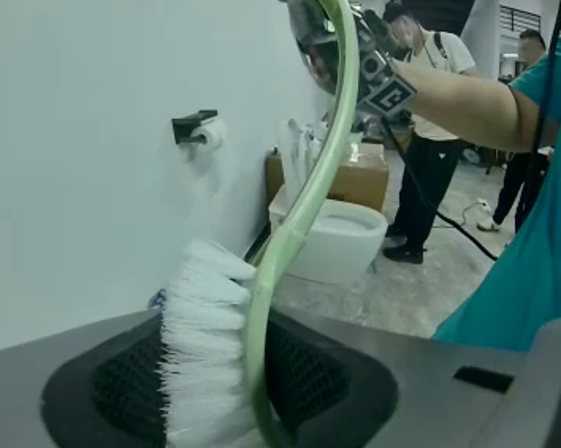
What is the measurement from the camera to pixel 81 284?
513 mm

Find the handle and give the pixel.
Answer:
(344, 91)

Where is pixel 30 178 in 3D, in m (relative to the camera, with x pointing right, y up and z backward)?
(-0.525, 0.086, -0.331)

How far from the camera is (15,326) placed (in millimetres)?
334

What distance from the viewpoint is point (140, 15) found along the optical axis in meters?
0.469

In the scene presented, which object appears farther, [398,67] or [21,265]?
[21,265]

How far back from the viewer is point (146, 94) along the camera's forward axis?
0.587 meters

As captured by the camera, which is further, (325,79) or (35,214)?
(35,214)

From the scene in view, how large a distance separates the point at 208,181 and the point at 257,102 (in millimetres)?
679

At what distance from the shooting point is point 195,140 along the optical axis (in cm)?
77.2

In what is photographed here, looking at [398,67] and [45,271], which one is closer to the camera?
[398,67]

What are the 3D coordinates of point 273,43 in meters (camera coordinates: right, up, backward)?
(0.013, 1.258, -1.434)

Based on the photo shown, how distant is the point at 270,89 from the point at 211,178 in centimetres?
90.1

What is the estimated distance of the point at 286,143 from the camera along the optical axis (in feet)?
4.095

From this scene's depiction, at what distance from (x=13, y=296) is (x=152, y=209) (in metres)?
0.494

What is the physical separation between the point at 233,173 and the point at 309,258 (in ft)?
2.336

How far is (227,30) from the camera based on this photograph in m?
0.906

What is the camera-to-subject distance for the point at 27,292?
0.363 metres
